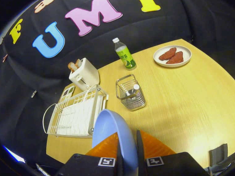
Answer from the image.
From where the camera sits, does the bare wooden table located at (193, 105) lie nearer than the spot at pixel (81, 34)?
Yes.

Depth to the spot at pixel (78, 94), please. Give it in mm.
504 millimeters.

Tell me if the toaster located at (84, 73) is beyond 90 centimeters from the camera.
No.

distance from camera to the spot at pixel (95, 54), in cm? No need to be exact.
72 centimeters.

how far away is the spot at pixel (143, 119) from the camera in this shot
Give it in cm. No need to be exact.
30 centimeters.

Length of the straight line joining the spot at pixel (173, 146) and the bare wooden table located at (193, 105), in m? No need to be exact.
0.15 meters.

